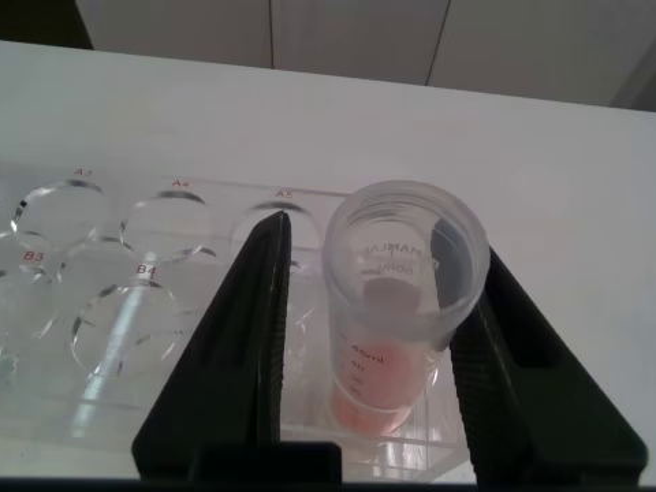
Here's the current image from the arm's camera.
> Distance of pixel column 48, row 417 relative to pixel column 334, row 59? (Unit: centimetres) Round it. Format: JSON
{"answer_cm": 82}
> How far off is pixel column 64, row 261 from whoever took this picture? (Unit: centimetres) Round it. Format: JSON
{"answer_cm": 20}
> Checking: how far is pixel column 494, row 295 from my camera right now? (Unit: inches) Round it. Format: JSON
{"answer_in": 4}
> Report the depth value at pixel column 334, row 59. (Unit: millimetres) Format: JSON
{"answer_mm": 857}
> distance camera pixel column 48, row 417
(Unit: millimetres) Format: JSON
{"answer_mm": 168}
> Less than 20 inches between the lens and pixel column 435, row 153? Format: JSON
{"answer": true}
